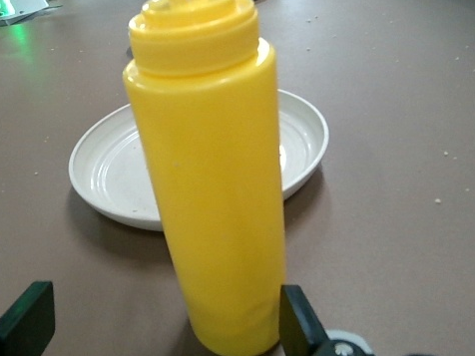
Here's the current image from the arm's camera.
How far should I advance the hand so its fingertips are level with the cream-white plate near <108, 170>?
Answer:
That'd be 0.147 meters.
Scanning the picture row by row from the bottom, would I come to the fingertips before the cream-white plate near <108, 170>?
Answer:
Yes.
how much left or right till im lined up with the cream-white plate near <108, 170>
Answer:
Best guess: 0.057 meters left.
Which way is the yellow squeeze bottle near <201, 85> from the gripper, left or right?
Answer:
Easy: right.
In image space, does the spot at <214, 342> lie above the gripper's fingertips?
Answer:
No.
